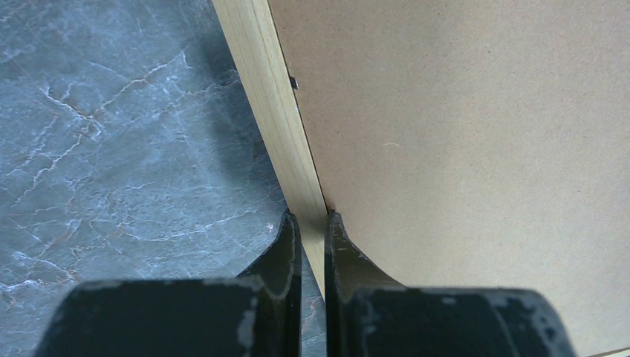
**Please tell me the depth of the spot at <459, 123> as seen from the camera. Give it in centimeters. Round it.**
14 centimeters

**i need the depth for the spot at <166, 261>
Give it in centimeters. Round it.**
16 centimeters

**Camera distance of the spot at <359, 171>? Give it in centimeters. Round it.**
14 centimeters

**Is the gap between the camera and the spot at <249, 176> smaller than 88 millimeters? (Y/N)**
N

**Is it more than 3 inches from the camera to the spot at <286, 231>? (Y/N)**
Y

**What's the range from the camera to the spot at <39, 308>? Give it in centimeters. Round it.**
17 centimeters

